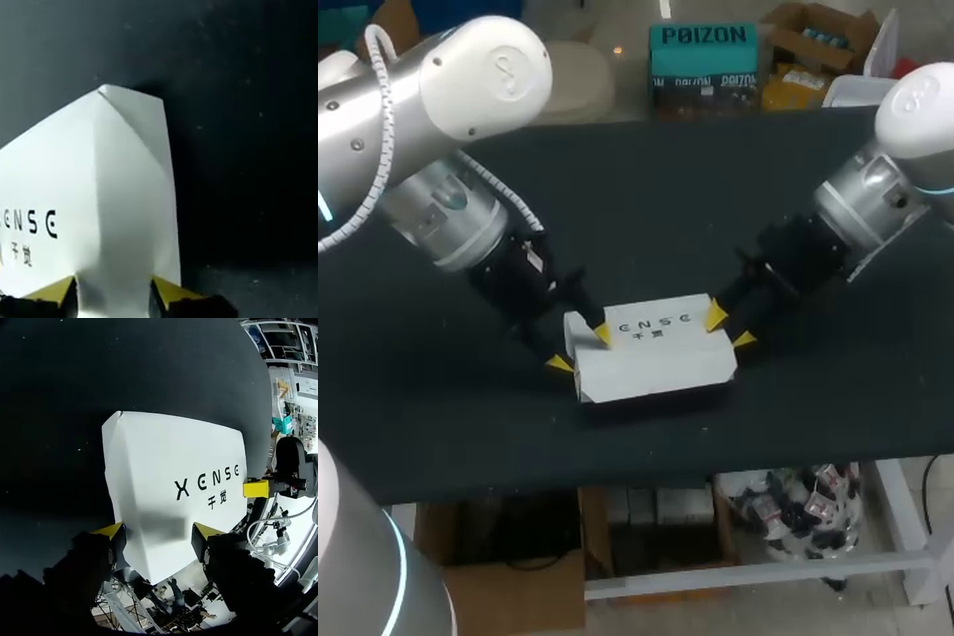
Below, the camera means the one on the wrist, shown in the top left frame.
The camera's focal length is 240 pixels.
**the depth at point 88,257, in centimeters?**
Roughly 9.7 cm.

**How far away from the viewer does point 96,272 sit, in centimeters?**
The camera is 9.4 cm from point 96,272.

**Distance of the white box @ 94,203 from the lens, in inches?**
Approximately 3.7 in.

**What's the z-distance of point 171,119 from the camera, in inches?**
Looks like 5.0 in.

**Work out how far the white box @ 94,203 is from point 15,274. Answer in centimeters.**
13.6 cm or so.

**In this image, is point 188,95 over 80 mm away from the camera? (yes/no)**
Yes.

